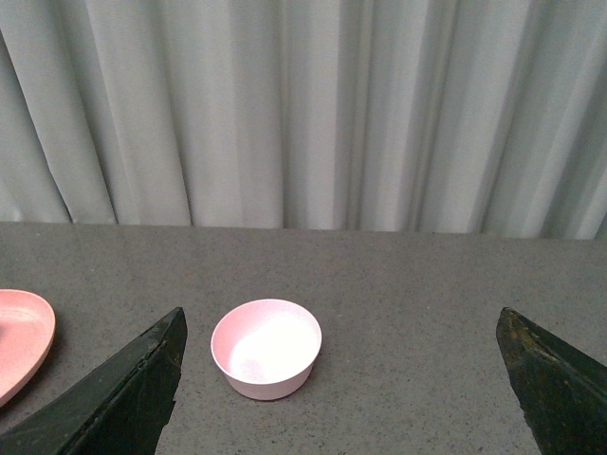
Horizontal alignment with the bowl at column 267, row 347 requires moving which way, left or right? Use a full sentence. With respect to the fingers, the bowl is located on the left.
What's the depth to the bowl? Use a full sentence. The bowl has a depth from the camera of 463 mm.
up or down in the cam view to aim at the bowl
Use a full sentence. As shown by the wrist cam, the gripper reaches the bowl in aim by moving down.
